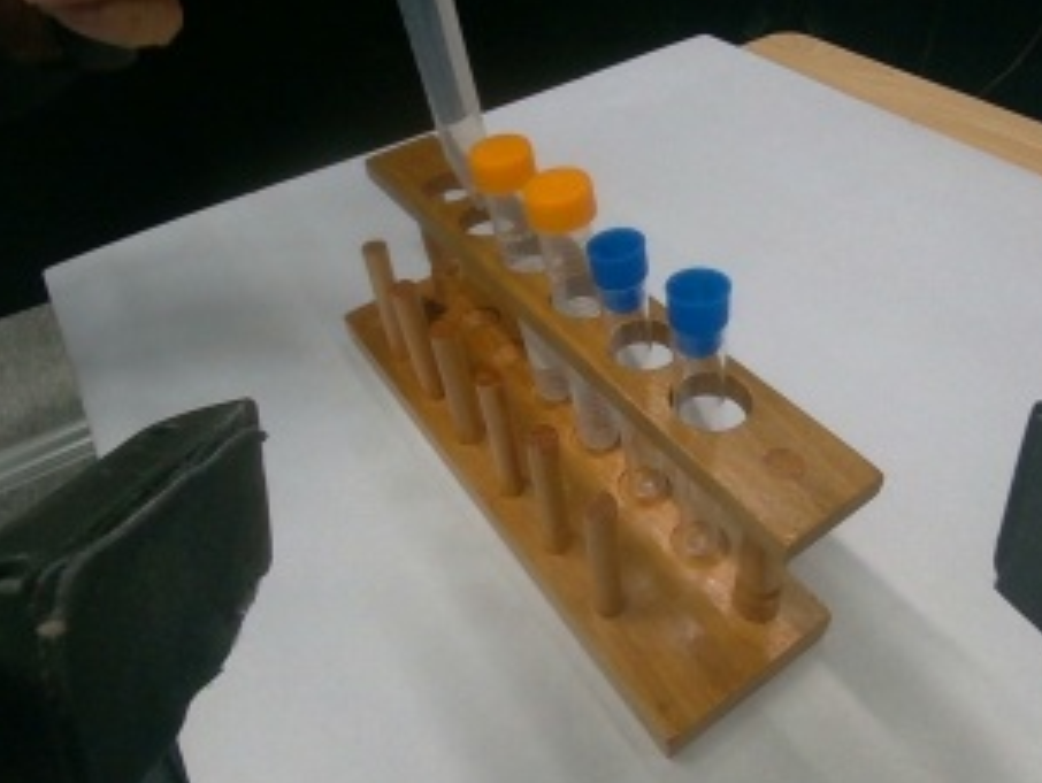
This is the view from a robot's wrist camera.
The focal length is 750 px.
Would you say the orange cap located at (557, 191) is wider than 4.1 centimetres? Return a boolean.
False
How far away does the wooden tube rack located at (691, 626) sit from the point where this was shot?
23.7 centimetres
